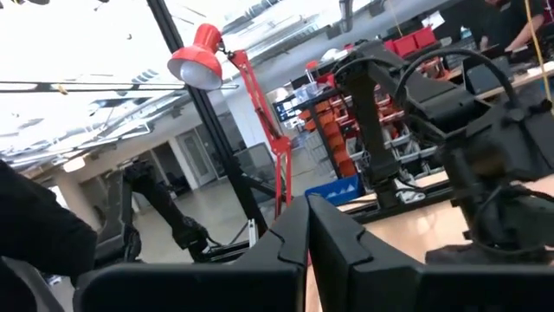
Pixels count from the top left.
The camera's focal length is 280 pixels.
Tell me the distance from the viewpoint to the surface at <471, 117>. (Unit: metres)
about 0.336 metres
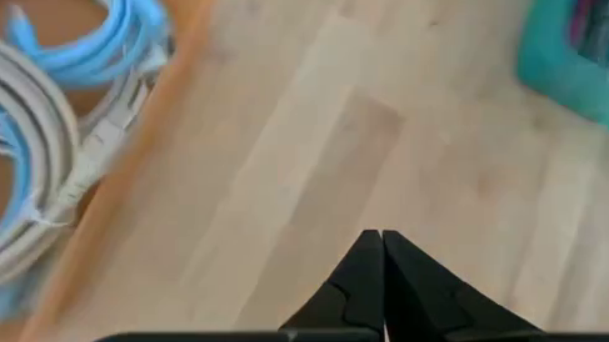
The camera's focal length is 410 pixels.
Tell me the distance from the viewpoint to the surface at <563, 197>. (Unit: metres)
about 0.348 metres
